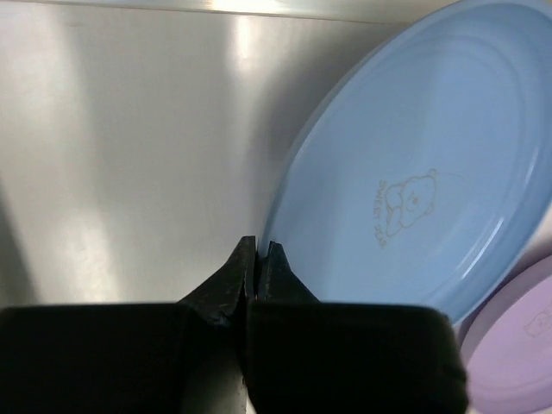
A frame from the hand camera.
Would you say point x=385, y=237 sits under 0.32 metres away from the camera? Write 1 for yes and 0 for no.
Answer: 1
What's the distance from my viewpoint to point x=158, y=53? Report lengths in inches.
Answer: I'd estimate 5.7 inches.
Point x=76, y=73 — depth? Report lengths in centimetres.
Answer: 14.2 centimetres.
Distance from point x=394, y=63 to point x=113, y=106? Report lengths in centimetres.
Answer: The distance is about 12.4 centimetres.
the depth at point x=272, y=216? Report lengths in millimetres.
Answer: That's 138 millimetres.
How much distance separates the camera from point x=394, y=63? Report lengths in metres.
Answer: It's roughly 0.142 metres from the lens.
